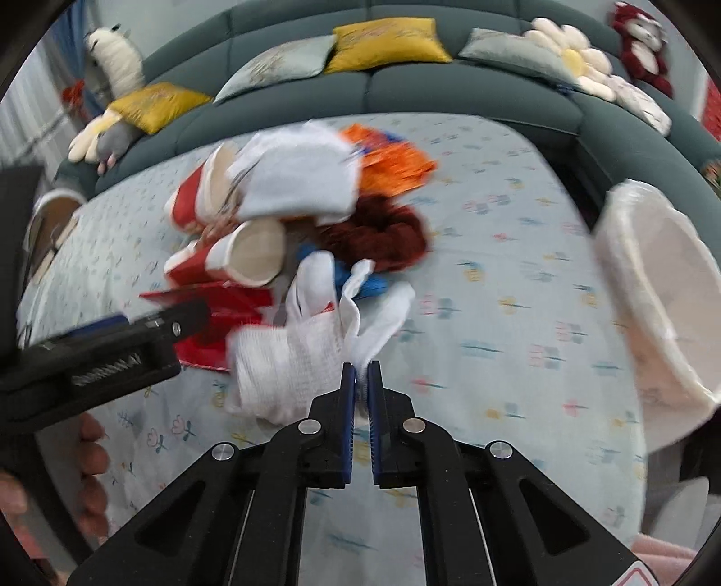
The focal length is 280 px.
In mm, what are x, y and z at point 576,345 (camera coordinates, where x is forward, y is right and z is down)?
(144, 142, 28)

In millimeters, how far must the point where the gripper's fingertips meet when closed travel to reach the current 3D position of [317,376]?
23

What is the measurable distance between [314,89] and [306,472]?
3.017 ft

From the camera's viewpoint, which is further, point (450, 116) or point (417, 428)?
point (450, 116)

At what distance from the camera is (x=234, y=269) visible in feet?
0.493

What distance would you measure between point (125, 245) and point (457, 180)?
16.72 inches

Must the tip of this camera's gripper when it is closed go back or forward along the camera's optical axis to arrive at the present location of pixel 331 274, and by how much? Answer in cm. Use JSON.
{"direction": "forward", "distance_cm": 2.5}

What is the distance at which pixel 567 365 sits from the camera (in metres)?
0.139

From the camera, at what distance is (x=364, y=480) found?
0.125 m

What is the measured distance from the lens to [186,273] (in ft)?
0.525

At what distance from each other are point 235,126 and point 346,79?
1.260 ft

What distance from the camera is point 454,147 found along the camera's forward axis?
0.280 metres

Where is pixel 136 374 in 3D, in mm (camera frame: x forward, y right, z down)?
(71, -78, 24)

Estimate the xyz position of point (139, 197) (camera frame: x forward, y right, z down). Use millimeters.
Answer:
(358, -402, -191)

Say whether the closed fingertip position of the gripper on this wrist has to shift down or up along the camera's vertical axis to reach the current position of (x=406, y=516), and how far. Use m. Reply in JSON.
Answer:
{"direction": "down", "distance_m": 0.072}

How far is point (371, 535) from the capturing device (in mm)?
107

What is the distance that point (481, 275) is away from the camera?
7.20 inches

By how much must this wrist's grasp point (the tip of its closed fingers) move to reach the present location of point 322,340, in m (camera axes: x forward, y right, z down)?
(0.008, -0.021, -0.018)

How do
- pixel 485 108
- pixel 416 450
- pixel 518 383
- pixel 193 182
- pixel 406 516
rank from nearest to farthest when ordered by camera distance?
pixel 416 450 → pixel 406 516 → pixel 518 383 → pixel 193 182 → pixel 485 108

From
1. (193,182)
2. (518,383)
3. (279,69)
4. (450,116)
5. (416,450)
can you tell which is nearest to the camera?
(416,450)

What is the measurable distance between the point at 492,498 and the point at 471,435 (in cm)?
8.5

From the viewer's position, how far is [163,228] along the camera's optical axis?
10.90 inches

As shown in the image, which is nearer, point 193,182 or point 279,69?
point 193,182

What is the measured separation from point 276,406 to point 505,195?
0.253m

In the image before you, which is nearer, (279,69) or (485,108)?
(485,108)

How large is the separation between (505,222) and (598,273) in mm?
93

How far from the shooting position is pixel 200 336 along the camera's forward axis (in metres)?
0.175
